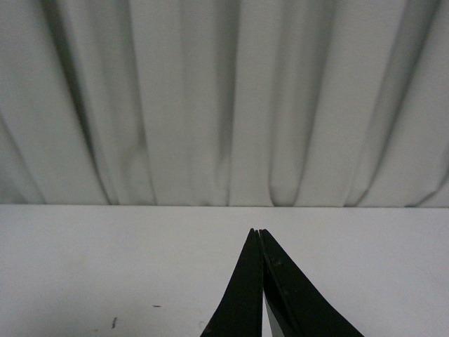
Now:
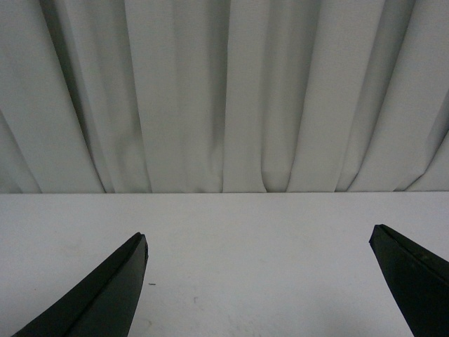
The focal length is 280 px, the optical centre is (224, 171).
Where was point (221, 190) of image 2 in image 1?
[227, 204]
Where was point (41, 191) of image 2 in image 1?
[45, 202]
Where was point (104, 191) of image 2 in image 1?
[109, 203]
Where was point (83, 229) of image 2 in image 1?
[87, 243]
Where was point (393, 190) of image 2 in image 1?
[404, 206]
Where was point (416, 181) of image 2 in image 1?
[428, 197]
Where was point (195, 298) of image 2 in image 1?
[201, 322]
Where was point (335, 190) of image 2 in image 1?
[344, 205]
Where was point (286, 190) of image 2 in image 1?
[294, 205]
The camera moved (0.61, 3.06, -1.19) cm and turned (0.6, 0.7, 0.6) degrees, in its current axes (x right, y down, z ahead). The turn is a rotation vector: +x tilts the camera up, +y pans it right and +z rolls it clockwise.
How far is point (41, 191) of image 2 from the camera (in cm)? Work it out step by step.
Match in image 1: (45, 202)
Lens distortion: small
Corrected for the turn = (45, 202) rotated by (-0.6, -0.7, -0.6) degrees = (40, 207)
Disparity in y = 207 - 191 = 16 px
Pixels from centre = 207 - 171 = 36 px
Depth = (focal length * move down - pixels from centre * move ahead) / disparity = (280 * 3.06 - 36 * (-1.19)) / 16 = (856.8 - (-42.84)) / 16 = 899.64 / 16 = 56.2 cm
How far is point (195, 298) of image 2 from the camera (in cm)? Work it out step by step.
Match in image 1: (201, 322)
Lens distortion: small
Corrected for the turn = (201, 322) rotated by (-0.6, -0.7, -0.6) degrees = (199, 326)
Disparity in y = 326 - 298 = 28 px
Pixels from centre = 326 - 171 = 155 px
Depth = (focal length * move down - pixels from centre * move ahead) / disparity = (280 * 3.06 - 155 * (-1.19)) / 28 = (856.8 - (-184.45)) / 28 = 1041.25 / 28 = 37.2 cm
